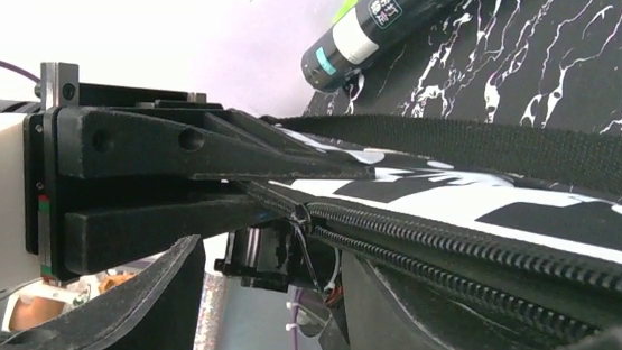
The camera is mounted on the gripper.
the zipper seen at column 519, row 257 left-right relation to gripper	Right.
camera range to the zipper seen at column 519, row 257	9 cm.
